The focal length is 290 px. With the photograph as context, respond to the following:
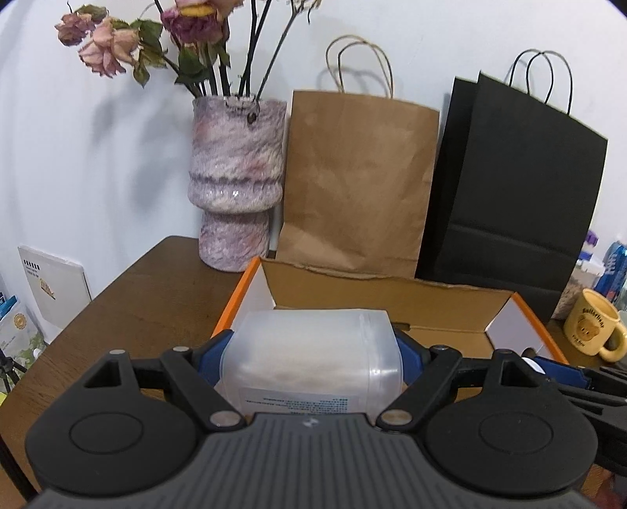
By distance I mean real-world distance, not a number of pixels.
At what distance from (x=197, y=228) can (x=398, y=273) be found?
1.182 ft

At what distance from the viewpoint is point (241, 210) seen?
1.161 ft

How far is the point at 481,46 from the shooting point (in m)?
0.305

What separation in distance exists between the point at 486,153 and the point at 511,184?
0.055 metres

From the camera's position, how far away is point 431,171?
1.201ft

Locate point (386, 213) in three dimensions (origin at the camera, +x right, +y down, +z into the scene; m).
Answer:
(0.100, -0.064, 0.383)

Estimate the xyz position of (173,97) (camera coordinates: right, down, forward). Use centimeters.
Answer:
(-24.2, -28.4, 40.9)

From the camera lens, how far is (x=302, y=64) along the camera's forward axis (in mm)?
366

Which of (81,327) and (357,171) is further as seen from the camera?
(357,171)

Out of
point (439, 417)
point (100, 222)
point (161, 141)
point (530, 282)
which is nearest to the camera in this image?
point (439, 417)

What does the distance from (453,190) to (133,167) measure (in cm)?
55.5

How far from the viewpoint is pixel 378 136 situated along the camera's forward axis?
352 mm

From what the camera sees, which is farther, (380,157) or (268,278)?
(380,157)

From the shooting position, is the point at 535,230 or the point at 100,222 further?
the point at 100,222

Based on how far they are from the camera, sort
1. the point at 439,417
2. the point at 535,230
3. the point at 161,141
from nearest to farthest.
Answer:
the point at 439,417, the point at 535,230, the point at 161,141

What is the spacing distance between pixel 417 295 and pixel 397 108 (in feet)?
0.787

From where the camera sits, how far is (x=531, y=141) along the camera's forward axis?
0.272 meters

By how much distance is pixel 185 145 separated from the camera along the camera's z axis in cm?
44.7

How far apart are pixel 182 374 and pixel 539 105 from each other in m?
0.441

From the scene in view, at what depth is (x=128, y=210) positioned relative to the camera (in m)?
0.519

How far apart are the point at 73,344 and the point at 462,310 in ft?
1.528

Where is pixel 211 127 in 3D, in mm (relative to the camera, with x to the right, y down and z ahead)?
(-119, -159, 307)

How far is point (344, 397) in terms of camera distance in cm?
9.9
